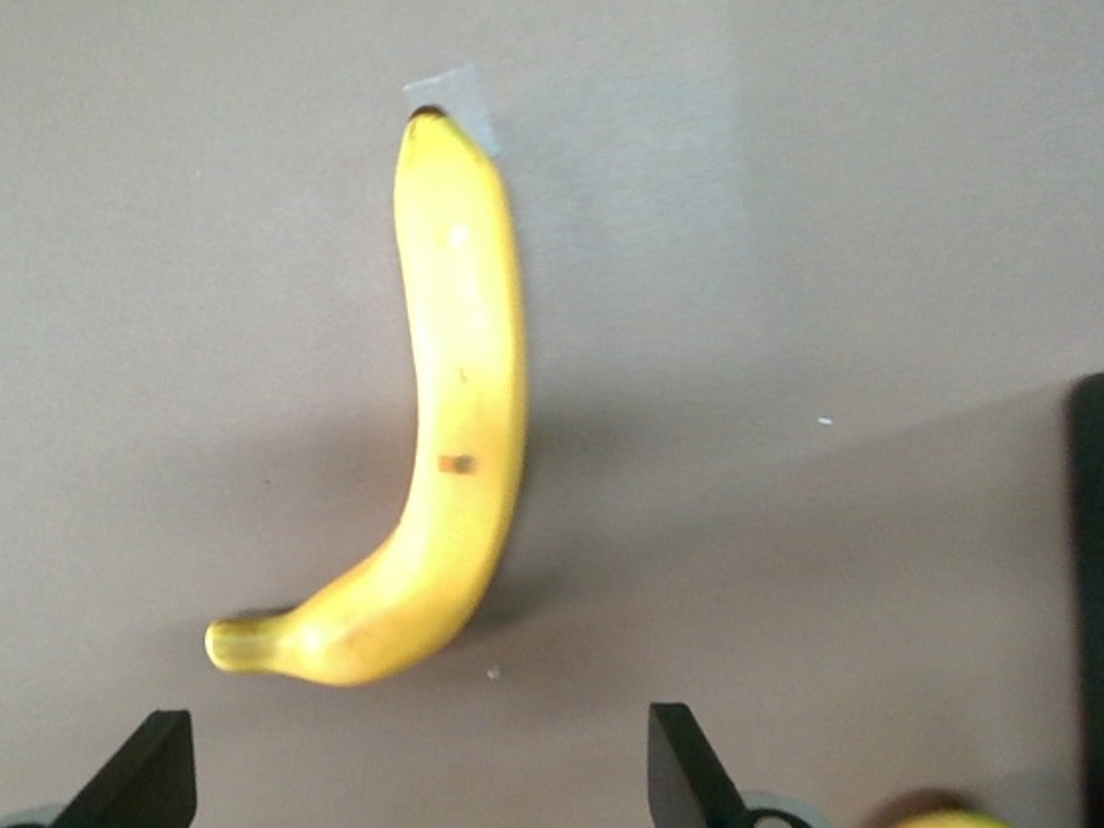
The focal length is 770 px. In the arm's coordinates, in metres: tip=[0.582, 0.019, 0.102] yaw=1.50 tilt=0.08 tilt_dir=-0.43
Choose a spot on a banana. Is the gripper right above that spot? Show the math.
Banana: pixel (380, 618)
Spot straight below the gripper: (447, 594)
Gap right in the picture ≈ -0.021 m
Gap up in the picture ≈ -0.006 m
Picture right, in the arm's axes = (cos(yaw), sin(yaw)) = (cos(1.50), sin(1.50)) = (0.071, 0.997)
Picture up, in the arm's axes = (-sin(yaw), cos(yaw)) = (-0.997, 0.071)
Move = gap right × picture right + gap up × picture up = -0.021 × (0.071, 0.997) + (-0.006) × (-0.997, 0.071) = (0.004, -0.021) m
Target = tip + move = (0.582, 0.019) + (0.004, -0.021) = (0.586, -0.002) m
Length of the move = √(0.004² + (-0.021)²) = 0.021 m
Lined up (within 0.02 m)? 0.021 ≥ 0.02, so no
